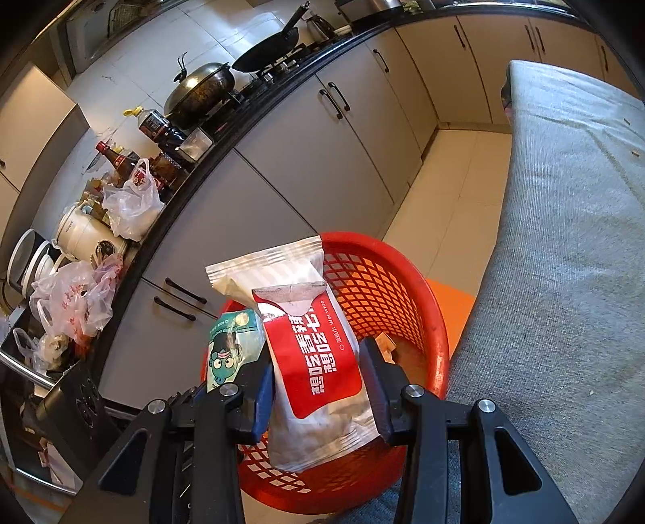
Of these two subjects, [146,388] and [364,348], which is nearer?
[364,348]

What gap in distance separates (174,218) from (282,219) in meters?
0.31

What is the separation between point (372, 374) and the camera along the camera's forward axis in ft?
0.29

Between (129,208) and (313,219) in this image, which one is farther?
(313,219)

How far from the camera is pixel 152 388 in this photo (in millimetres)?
540

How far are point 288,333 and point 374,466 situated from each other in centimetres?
8.3

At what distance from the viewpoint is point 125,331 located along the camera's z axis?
467 mm

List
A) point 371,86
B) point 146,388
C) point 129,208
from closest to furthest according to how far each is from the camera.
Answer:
point 129,208
point 146,388
point 371,86

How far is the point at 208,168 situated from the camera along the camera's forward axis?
504 millimetres

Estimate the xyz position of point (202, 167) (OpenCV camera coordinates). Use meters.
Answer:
(-0.269, -0.259, 0.496)

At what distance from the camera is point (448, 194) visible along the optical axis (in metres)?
0.99

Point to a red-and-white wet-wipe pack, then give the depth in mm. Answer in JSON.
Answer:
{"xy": [311, 351], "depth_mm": 103}

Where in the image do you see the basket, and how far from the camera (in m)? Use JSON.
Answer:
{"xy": [411, 290], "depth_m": 0.132}

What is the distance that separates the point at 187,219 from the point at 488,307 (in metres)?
0.59

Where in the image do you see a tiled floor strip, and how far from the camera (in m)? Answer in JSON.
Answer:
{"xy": [452, 181], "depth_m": 1.013}

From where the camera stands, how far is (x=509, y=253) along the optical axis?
0.11m

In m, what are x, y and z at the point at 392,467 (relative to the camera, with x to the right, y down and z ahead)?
(0.035, 0.090, 0.088)

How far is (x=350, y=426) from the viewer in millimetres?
96

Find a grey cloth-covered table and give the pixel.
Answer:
(564, 242)

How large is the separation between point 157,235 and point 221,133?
0.32 m

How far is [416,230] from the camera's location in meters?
1.00

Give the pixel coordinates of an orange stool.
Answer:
(448,306)
